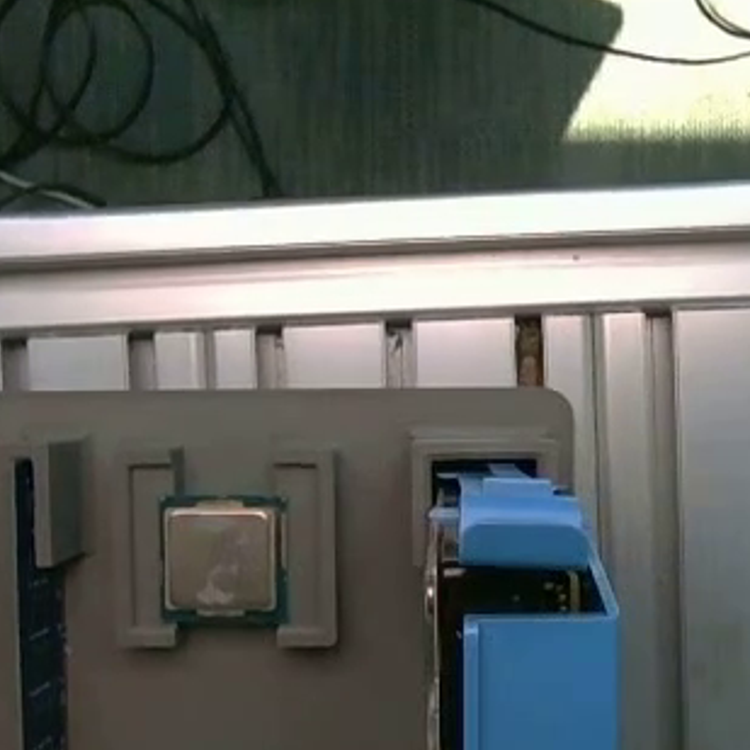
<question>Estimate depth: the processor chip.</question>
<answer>About 278mm.</answer>
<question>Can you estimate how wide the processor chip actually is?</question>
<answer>Maybe 35mm.</answer>
